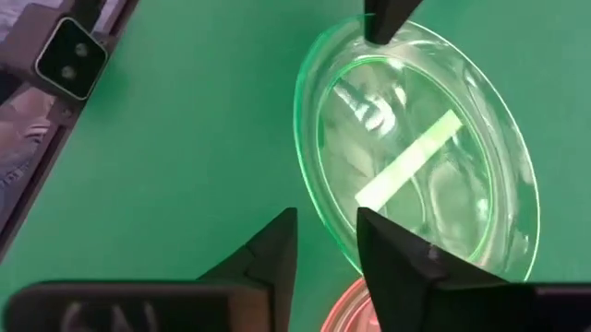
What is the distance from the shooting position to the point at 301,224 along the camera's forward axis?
0.678ft

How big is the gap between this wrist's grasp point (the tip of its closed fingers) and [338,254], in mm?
104

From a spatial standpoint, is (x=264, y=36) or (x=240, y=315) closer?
(x=240, y=315)

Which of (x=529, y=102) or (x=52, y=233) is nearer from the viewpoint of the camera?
(x=52, y=233)

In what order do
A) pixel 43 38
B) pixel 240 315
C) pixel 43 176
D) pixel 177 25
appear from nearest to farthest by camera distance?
pixel 240 315, pixel 43 38, pixel 43 176, pixel 177 25

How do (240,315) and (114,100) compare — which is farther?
(114,100)

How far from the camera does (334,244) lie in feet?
0.67

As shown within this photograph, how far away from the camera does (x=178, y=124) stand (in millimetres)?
216

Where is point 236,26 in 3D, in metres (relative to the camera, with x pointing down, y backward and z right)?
(-0.111, -0.235, -0.048)

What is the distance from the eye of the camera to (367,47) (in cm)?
17.6

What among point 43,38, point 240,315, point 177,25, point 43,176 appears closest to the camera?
point 240,315

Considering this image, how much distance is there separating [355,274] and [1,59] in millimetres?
254

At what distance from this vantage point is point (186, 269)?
0.20 m

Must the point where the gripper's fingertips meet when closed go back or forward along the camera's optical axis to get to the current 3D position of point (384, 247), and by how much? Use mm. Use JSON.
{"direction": "back", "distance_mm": 30}

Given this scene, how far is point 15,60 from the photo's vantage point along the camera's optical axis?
0.570 ft

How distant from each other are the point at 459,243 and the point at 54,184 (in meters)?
0.27

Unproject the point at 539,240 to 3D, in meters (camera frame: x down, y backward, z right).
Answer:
(0.052, -0.213, 0.173)

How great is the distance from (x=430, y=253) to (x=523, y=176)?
0.648 ft

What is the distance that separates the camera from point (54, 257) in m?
0.19

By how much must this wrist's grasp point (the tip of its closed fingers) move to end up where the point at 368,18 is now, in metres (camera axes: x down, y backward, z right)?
(-0.100, -0.055, 0.028)

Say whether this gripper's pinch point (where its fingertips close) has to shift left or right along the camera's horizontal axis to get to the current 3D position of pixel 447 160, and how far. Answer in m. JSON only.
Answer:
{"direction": "right", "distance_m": 0.088}

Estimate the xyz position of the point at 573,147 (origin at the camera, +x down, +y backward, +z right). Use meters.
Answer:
(-0.016, -0.229, 0.212)

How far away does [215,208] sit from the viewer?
20.5 centimetres

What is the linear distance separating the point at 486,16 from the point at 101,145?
12.54 inches

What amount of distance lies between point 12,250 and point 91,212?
2.01 inches

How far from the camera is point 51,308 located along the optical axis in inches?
1.42

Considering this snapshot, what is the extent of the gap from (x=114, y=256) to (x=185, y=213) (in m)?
0.05
